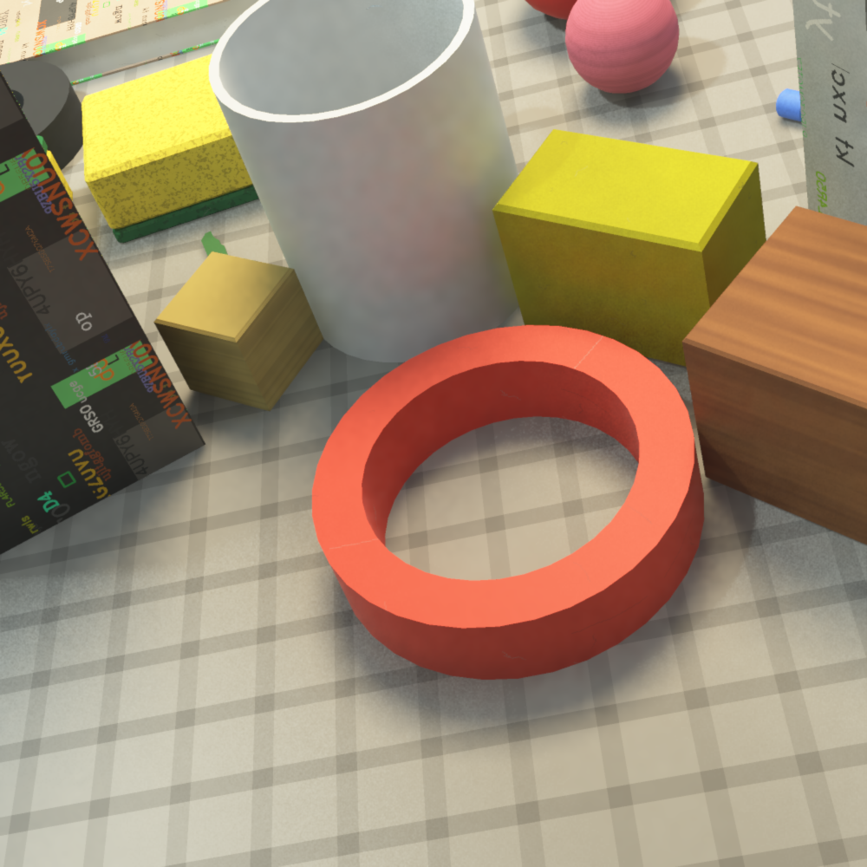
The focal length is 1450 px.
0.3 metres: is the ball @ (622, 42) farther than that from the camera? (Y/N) Y.
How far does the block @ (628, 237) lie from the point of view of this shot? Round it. 0.40 metres.
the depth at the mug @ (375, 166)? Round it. 0.40 metres.
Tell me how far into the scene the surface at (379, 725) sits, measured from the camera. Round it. 0.37 metres.
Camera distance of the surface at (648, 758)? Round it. 0.35 metres.
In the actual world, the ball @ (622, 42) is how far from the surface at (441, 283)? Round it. 0.12 metres.
